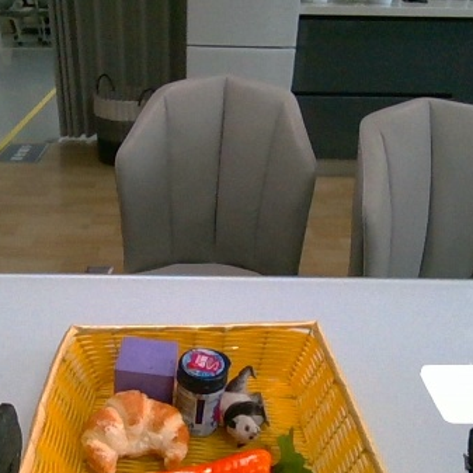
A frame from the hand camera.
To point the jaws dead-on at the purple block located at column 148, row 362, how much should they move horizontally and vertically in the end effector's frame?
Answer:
4.7 cm to the left, 24.6 cm down.
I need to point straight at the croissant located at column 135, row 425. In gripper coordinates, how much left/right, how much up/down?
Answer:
5.6 cm to the left, 27.0 cm down.
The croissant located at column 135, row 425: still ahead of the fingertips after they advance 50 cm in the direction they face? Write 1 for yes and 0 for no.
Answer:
0
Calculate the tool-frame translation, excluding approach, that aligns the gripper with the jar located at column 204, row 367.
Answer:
0.6 cm to the right, 23.0 cm down.
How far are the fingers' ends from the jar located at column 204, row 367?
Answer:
40.9 cm.
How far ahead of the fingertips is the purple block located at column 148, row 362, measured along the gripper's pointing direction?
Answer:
36.8 cm.
